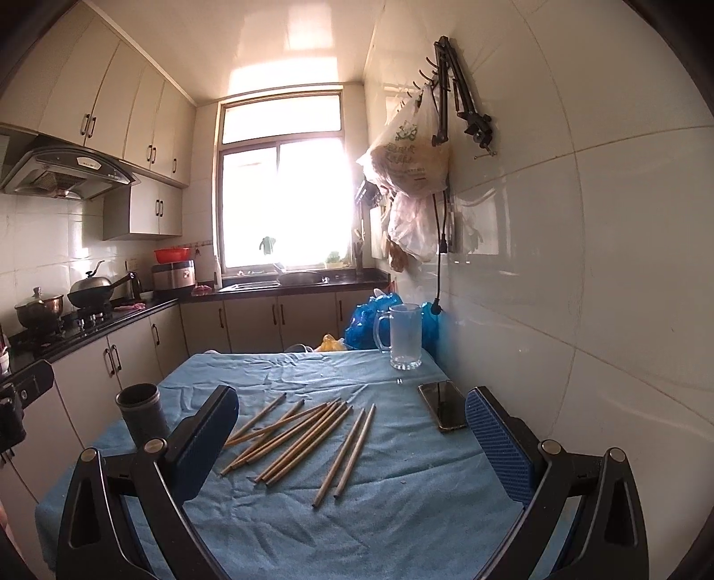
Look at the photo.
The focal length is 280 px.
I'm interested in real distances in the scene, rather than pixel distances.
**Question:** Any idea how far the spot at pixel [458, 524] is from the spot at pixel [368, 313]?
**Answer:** 0.83 meters

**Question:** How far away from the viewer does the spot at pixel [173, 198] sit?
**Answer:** 1.82 meters

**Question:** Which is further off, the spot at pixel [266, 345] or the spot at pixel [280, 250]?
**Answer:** the spot at pixel [280, 250]

